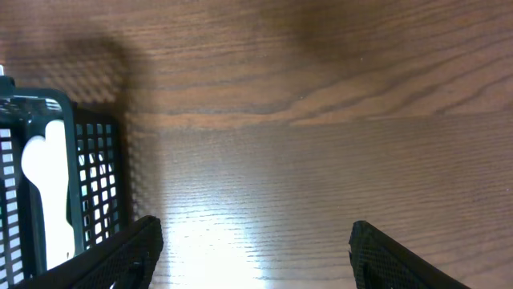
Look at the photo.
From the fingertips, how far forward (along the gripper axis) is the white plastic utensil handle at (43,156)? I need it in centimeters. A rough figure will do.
16 cm.
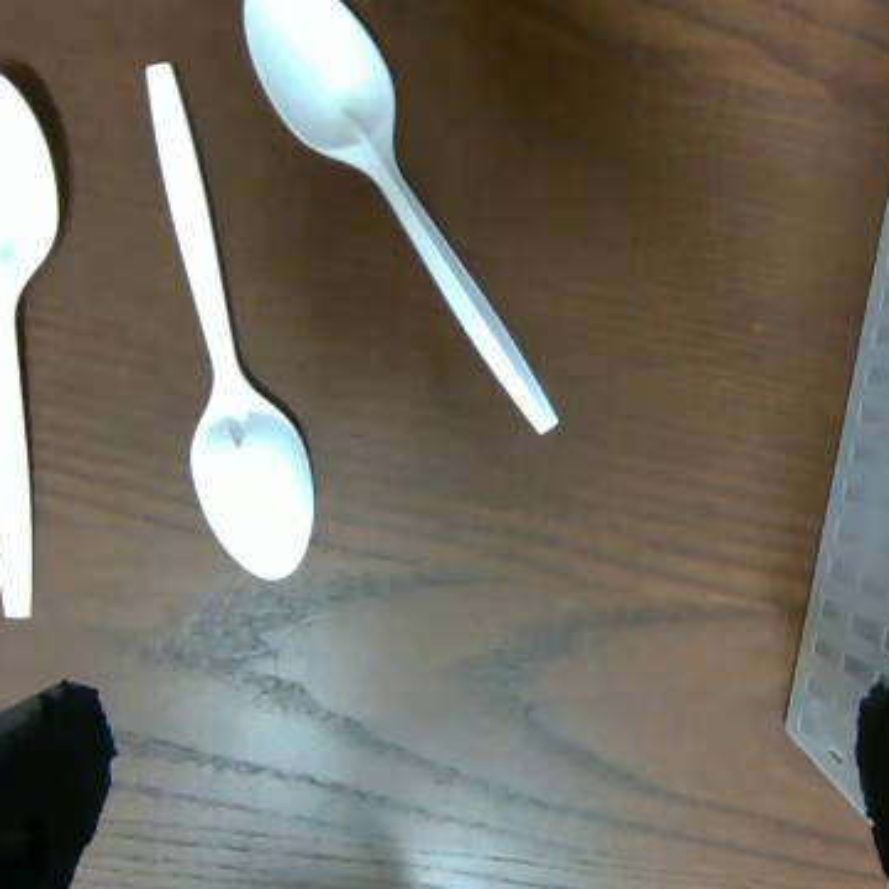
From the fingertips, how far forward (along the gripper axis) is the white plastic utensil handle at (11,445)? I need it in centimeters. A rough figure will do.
16 cm.
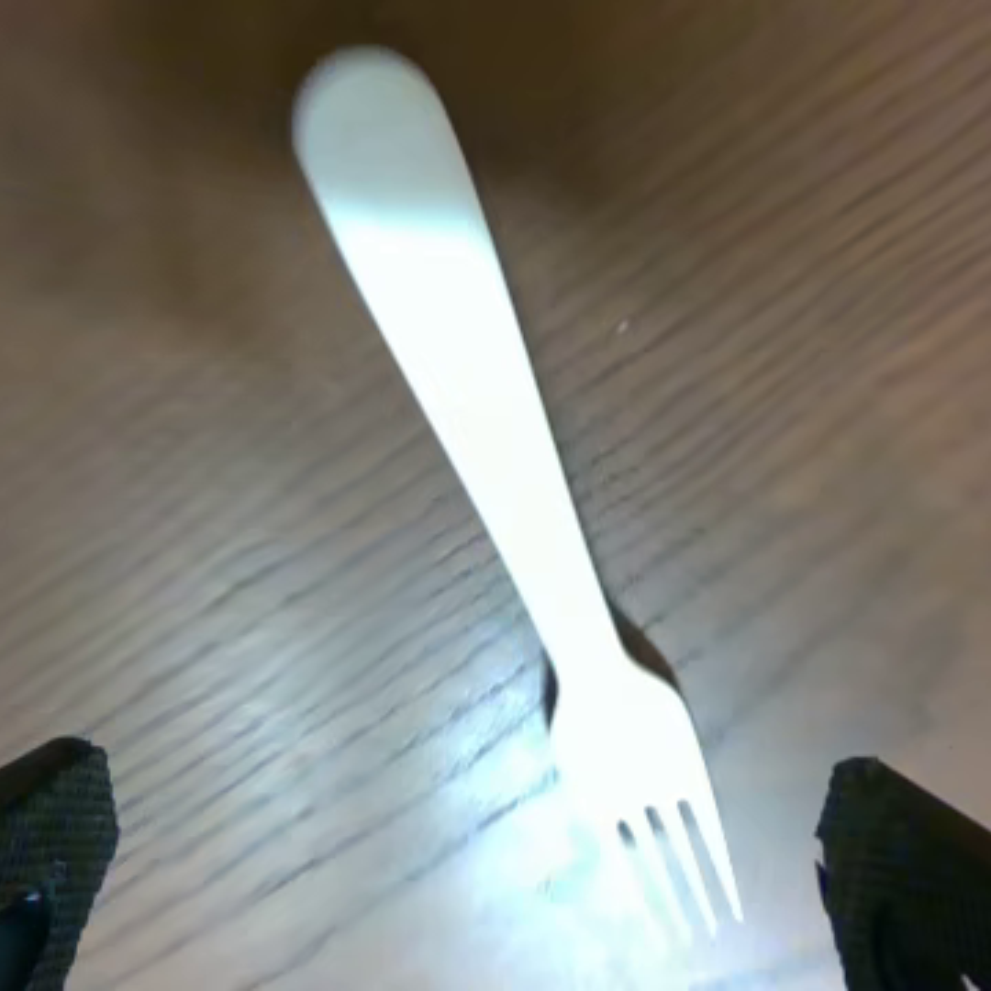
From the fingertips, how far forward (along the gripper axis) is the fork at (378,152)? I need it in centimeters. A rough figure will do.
7 cm.
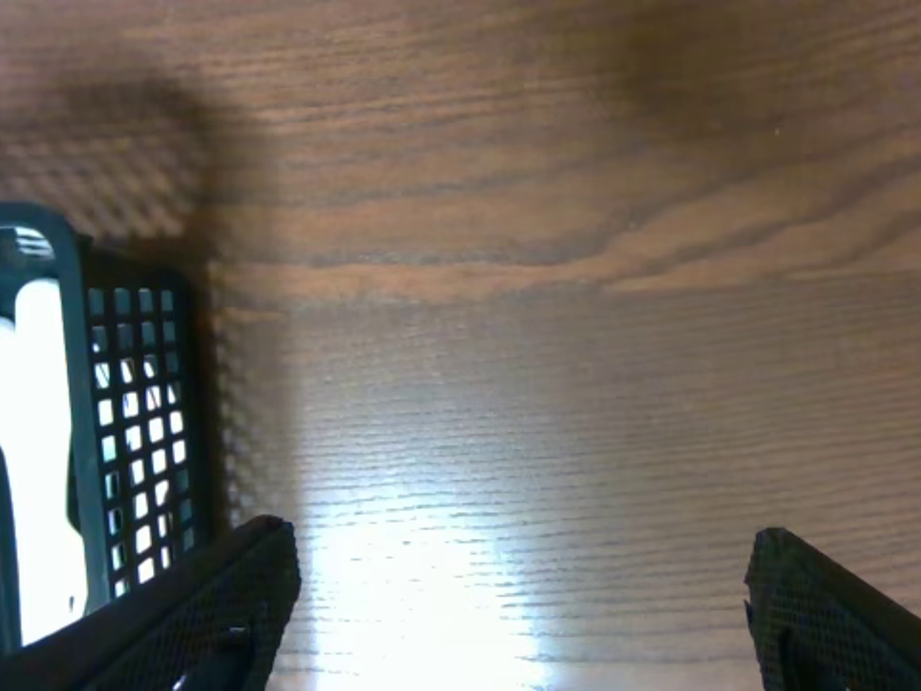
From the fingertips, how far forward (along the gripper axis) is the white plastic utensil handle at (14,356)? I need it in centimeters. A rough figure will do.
16 cm.
